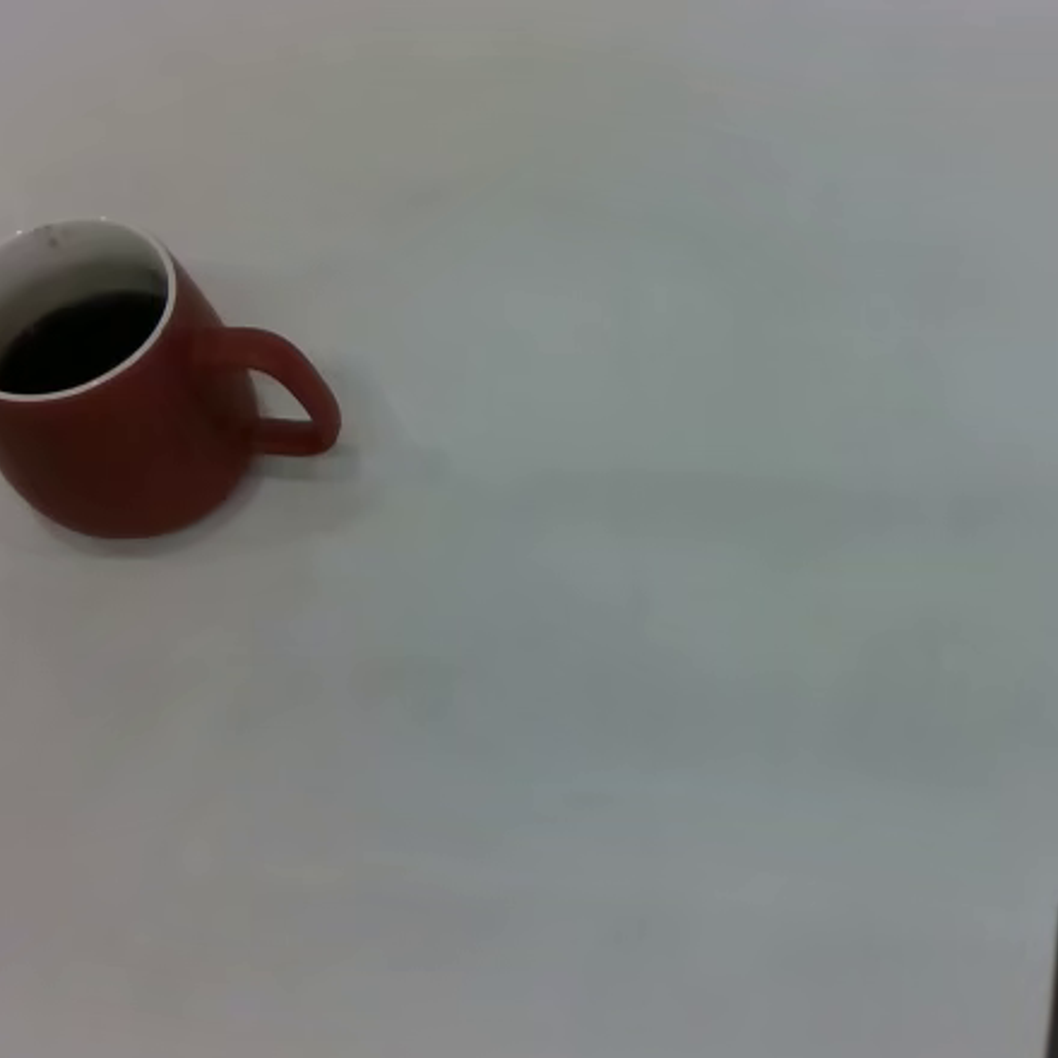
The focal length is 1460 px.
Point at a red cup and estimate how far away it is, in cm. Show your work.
Position in the image: (114, 434)
Endpoints: (52, 225), (210, 514)
Span in the image = sqrt((210 - 52)**2 + (514 - 225)**2) = 329 px
Physical span ~ 11.8 cm
Depth = focal length * physical span / span in the image = 1460 * 11.8 / 329 = 52.4 cm
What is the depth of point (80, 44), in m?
0.711
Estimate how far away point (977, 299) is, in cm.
63.4
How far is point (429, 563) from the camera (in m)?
0.567
